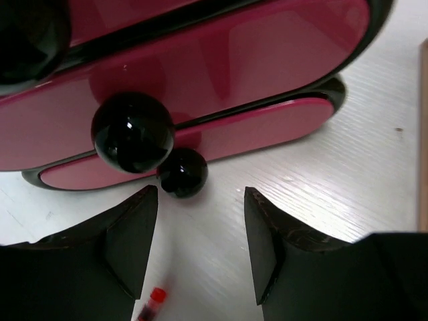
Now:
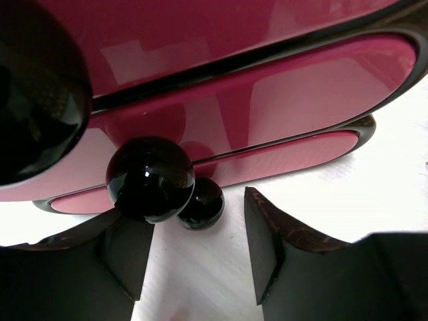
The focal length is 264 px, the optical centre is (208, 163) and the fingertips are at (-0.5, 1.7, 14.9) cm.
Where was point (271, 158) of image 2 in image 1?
[253, 127]
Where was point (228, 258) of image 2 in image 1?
[213, 226]
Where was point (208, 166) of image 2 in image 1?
[193, 134]
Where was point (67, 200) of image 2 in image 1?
[57, 172]
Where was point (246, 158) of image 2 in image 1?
[229, 125]
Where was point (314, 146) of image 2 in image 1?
[292, 112]
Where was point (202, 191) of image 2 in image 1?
[187, 161]
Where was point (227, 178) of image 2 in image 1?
[212, 151]
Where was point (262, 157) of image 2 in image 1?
[244, 125]
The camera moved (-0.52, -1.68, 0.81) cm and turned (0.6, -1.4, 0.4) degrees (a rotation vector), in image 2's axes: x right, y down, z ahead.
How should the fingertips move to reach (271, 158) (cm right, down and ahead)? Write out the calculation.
Same point in image 1: (253, 127)
Lens distortion: small
Without the rotation = (253, 127) rotated by (-0.6, 1.4, -0.4) degrees = (259, 129)
Shift in y = 129 - 158 = -29 px
Pixels from centre = 129 - 163 = -34 px
Depth = (focal length · move down - pixels from centre · move ahead) / shift = (264 · (-1.68) - (-34) · 0.81) / (-29) = (-443.52 - (-27.54)) / (-29) = -415.98 / (-29) = 14.3 cm
Right of the camera = (x - centre x) · depth / focal length = (271 - 208) · 14.3 / 264 = 3.4 cm
Down from the camera = (y - centre y) · depth / focal length = (158 - 163) · 14.3 / 264 = -0.3 cm
From the fingertips = (right, down, depth) - fingertips = (3.4, -0.3, 14.3) - (-0.5, 1.7, 14.9) = (3.9, -2.0, -0.6) cm
Would the fingertips close on that exact spot? maybe
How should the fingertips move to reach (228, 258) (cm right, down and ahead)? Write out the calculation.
Same point in image 1: (213, 226)
Lens distortion: small
Without the rotation = (213, 226) rotated by (-0.6, 1.4, -0.4) degrees = (220, 229)
Shift in y = 229 - 258 = -29 px
Pixels from centre = 229 - 163 = 66 px
Depth = (focal length · move down - pixels from centre · move ahead) / shift = (264 · (-1.68) - 66 · 0.81) / (-29) = (-443.52 - 53.46) / (-29) = -496.98 / (-29) = 17.1 cm
Right of the camera = (x - centre x) · depth / focal length = (228 - 208) · 17.1 / 264 = 1.3 cm
Down from the camera = (y - centre y) · depth / focal length = (258 - 163) · 17.1 / 264 = 6.2 cm
From the fingertips = (right, down, depth) - fingertips = (1.3, 6.2, 17.1) - (-0.5, 1.7, 14.9) = (1.8, 4.5, 2.2) cm
Would the fingertips close on that exact spot? no
